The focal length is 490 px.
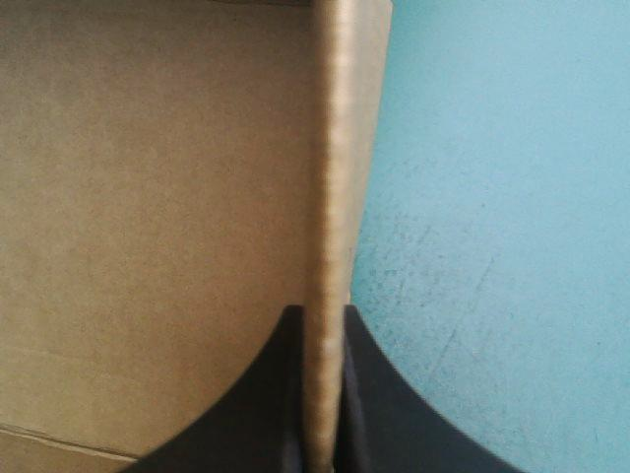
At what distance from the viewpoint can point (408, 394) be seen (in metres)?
0.08

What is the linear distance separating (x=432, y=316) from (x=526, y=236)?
84mm

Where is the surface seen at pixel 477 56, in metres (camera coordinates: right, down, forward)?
(0.119, -0.114, 0.356)

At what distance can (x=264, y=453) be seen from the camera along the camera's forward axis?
62 millimetres

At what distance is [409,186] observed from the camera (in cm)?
34.2

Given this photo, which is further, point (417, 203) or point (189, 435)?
point (417, 203)

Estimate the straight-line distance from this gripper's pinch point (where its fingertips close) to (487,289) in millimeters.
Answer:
228

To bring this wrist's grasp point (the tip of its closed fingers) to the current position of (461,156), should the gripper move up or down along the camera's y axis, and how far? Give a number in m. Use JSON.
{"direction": "up", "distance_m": 0.073}

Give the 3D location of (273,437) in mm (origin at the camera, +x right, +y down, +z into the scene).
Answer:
(-6, 31, 67)

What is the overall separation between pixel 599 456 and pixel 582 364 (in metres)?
0.05

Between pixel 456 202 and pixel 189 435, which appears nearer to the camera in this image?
pixel 189 435

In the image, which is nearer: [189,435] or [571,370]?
[189,435]

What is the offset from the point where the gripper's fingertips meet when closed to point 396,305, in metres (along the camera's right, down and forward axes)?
(0.053, 0.029, 0.200)

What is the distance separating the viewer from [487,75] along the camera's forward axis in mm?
354

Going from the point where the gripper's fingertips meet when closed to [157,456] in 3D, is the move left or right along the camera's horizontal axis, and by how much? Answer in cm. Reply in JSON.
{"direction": "left", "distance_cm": 2.1}

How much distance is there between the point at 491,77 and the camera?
1.162 ft

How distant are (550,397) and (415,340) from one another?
0.09 m

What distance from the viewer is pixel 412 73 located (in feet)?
1.17

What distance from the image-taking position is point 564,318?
0.31 metres

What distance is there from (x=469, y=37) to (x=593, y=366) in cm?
23.7

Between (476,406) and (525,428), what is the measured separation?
2.9 centimetres

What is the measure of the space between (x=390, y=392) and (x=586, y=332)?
28.0cm

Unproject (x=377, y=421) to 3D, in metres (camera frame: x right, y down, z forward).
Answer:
(0.009, 0.031, 0.072)

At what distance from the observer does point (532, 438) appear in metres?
0.29

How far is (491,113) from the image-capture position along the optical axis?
35.0cm
